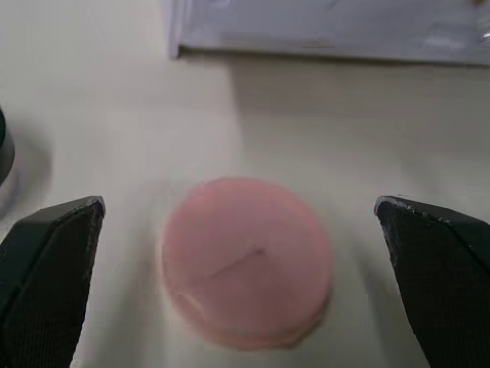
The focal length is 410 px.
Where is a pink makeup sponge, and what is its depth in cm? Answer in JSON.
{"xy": [246, 250], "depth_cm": 13.4}
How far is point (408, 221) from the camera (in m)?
0.087
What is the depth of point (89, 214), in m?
0.092
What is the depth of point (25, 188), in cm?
15.0
